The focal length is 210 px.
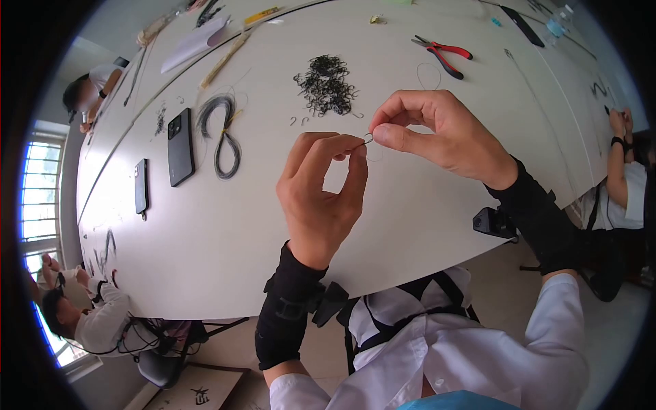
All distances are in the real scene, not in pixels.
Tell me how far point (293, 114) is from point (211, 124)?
171mm

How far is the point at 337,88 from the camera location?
0.945 feet

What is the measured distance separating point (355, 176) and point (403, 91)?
0.09m

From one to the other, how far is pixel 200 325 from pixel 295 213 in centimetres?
97.6

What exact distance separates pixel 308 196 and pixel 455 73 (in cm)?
33.4

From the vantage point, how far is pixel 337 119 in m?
0.29

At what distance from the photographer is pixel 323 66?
28.9cm

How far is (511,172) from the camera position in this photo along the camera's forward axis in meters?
0.14

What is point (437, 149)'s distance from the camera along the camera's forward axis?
15.3 cm

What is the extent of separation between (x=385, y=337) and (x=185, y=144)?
1.876 ft

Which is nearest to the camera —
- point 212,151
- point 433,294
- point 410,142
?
point 410,142

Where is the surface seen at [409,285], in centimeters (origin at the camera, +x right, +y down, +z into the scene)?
(15.1, 15.6, 43.2)

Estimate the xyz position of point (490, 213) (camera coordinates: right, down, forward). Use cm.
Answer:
(18.3, -0.3, 21.1)

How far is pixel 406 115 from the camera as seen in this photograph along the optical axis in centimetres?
18.6

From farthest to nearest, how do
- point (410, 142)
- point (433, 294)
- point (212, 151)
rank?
point (433, 294) > point (212, 151) > point (410, 142)

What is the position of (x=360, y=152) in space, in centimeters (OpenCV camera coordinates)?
(1.7, -5.8, 18.6)

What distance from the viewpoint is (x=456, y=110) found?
140mm

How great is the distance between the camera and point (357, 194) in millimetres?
191

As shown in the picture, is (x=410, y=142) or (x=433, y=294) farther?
(x=433, y=294)

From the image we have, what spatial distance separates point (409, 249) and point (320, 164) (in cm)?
19.4

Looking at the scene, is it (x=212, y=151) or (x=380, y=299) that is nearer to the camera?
(x=212, y=151)

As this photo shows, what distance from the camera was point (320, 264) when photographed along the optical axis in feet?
0.70
